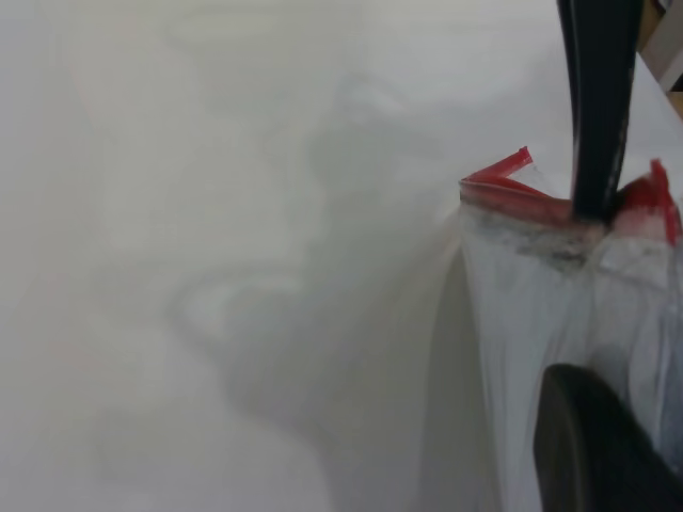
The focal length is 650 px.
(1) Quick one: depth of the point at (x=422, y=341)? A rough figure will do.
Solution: Around 32cm
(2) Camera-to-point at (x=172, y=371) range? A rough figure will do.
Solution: Around 29cm
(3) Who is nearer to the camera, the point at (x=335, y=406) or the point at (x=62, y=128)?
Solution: The point at (x=335, y=406)
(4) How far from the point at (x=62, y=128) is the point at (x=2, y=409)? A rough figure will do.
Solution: Around 17cm
